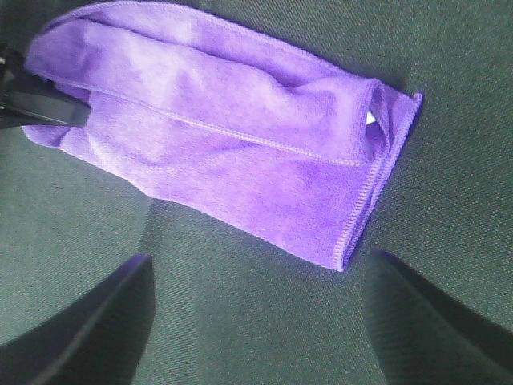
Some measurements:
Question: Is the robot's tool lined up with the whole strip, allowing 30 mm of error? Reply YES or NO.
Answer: YES

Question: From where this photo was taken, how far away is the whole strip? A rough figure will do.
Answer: About 275 mm

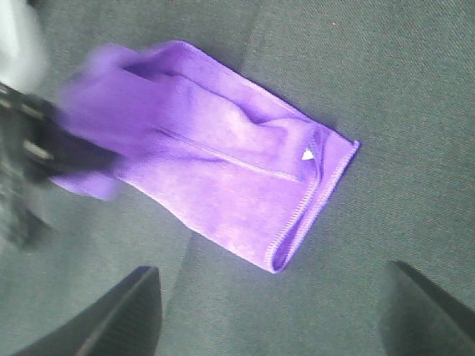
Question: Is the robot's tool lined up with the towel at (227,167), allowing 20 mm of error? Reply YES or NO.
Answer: NO

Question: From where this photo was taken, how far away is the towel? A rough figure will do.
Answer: About 354 mm

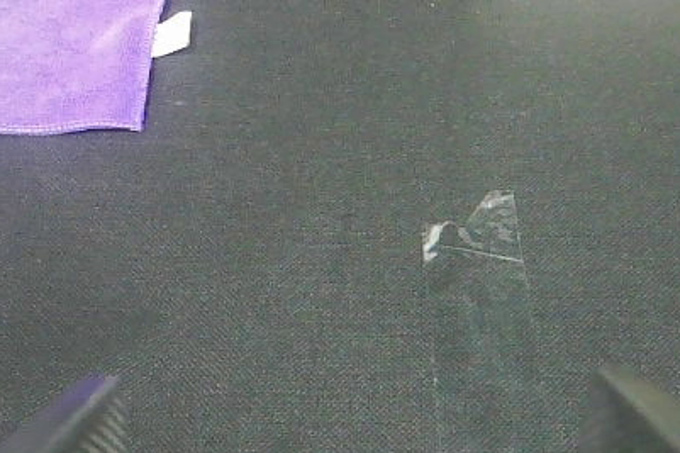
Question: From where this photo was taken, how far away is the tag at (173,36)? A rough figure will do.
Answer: About 446 mm

